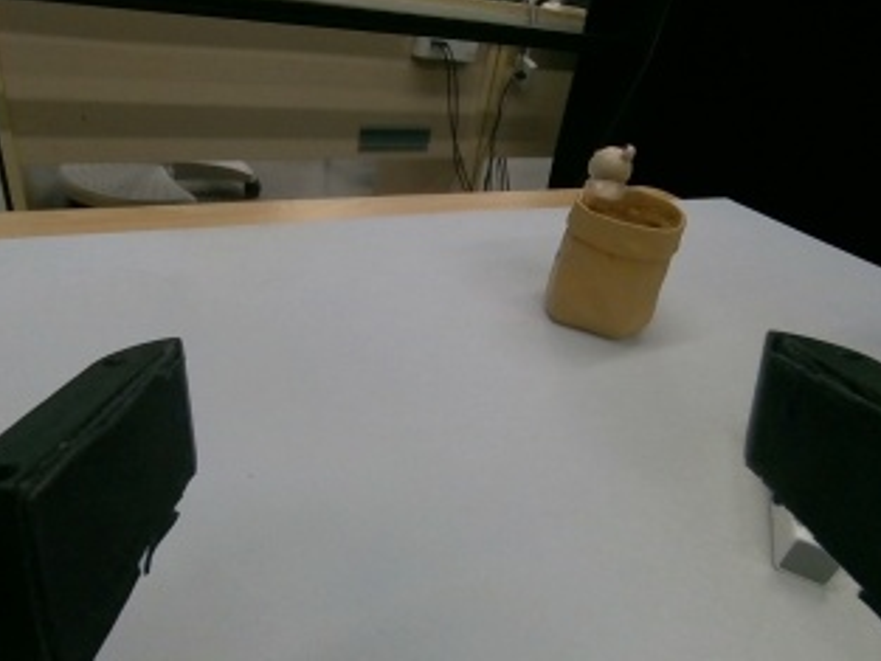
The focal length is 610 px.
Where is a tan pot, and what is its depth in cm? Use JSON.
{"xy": [623, 234], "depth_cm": 34.1}
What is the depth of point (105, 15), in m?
1.161
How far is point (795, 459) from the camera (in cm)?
8.3
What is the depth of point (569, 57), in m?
1.625
